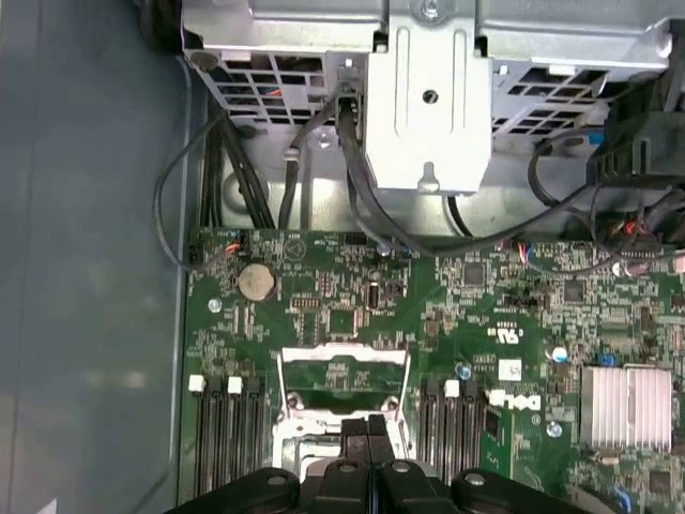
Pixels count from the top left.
How far from the camera would you say the cpu cover @ x=343, y=357 is? Measure in cm. Format: JSON -> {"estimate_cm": 24.0}
Say how far the cpu cover @ x=343, y=357 is from the point at x=336, y=450. Measure in cm. Format: JSON -> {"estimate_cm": 5.0}
Find the real distance, not the image one, between the point at x=186, y=97 and the point at x=169, y=323. Measure in cm. Format: JSON -> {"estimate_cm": 12.4}
What's the depth of the point at x=336, y=450 in this frame? Measure in cm. Format: JSON -> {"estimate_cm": 22.9}
If I'm looking through this camera, how far away is the point at x=169, y=323? Measure in cm. Format: JSON -> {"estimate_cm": 22.5}
Can you tell how far the point at x=186, y=97 is from the camera? Measure in cm. Format: JSON -> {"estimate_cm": 23.4}
